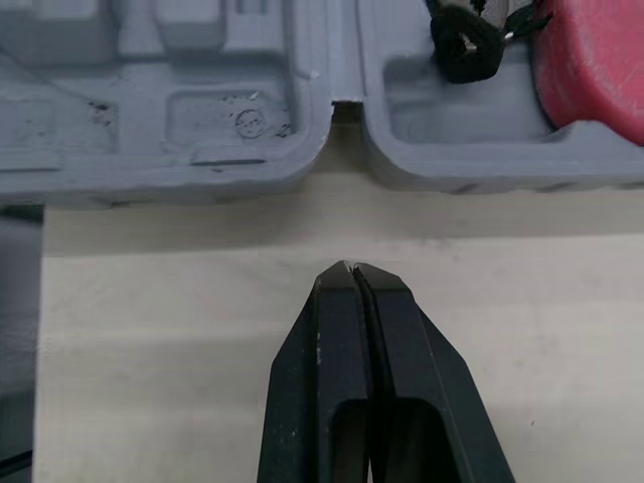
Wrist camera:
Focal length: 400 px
Input: Please tell me the depth of the spot at column 415, row 222 as seen from the camera. In cm, please.
Output: Roughly 10.4 cm from the viewpoint.
Input: Estimate how far from the lens the spot at column 510, row 30 is. In cm, please.
Output: The spot at column 510, row 30 sits about 10.4 cm away.
Input: How far is the spot at column 409, row 23 from me, looking through this camera, in cm?
Output: 10.1 cm, roughly.
Input: Estimate the distance from the camera to the spot at column 55, row 442. In cm, please.
Output: Estimated at 9.0 cm.
Input: dist the spot at column 510, row 30 to the spot at column 409, row 23, in cm?
Output: roughly 2.8 cm
Input: How far from the camera would you say the spot at column 79, row 146 is, in cm?
Output: Roughly 9.3 cm from the viewpoint.
Input: Not the pixel distance, the real one: how far is the spot at column 38, row 17 from the spot at column 154, row 138, in cm?
Output: About 3.6 cm apart.
Input: Along the viewing direction, how far away is the spot at column 38, row 17, in cm?
Output: 8.9 cm.
